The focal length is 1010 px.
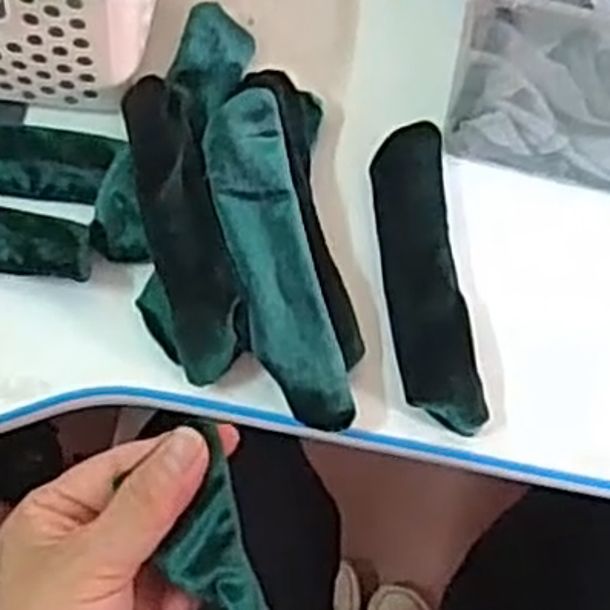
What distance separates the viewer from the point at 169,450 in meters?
0.334

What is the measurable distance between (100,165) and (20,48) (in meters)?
0.072

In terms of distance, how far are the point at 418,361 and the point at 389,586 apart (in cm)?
64.1

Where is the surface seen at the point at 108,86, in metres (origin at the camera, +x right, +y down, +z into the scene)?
(-0.104, -0.115, 0.525)

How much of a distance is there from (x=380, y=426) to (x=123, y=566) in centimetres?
19.1

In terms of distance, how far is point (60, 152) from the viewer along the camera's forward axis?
0.533 m

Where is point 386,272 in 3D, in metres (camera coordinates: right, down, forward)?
(0.040, -0.016, 0.515)

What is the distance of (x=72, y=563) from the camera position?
325mm

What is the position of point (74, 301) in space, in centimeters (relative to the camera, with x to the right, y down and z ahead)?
(-11.6, -0.2, 49.9)

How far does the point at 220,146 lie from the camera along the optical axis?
50.8 cm

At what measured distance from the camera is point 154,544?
0.334m

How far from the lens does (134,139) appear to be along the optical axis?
524 millimetres

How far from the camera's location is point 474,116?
1.723 feet

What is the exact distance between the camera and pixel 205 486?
0.340 meters

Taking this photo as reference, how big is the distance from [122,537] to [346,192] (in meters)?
0.268

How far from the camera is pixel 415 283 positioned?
1.656ft

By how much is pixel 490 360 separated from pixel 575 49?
0.187 meters
